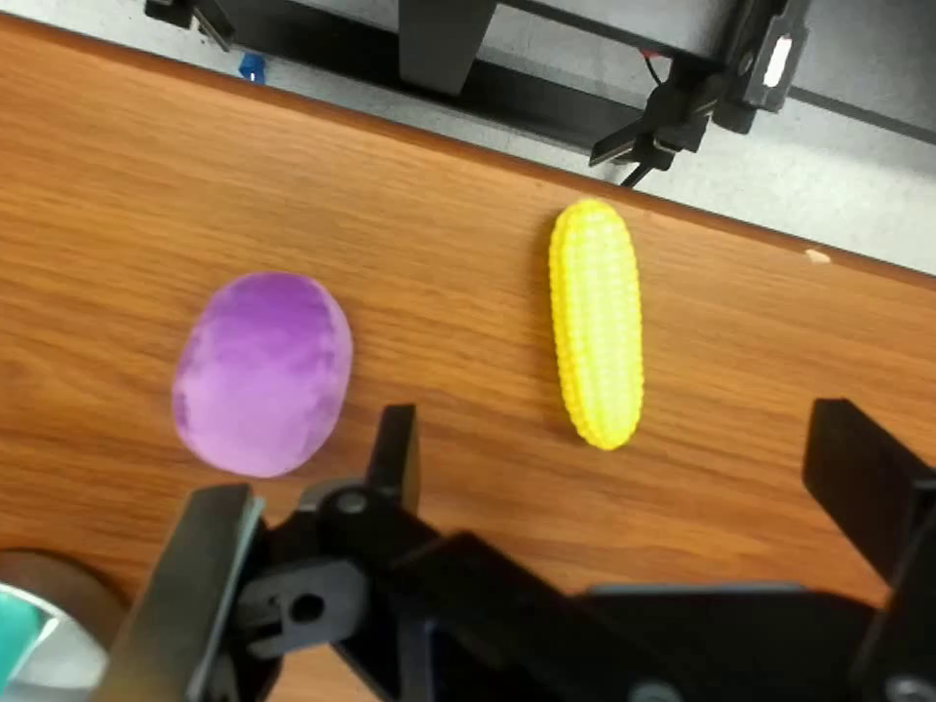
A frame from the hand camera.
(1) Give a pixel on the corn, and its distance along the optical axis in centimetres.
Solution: 598,324, 27.0 cm
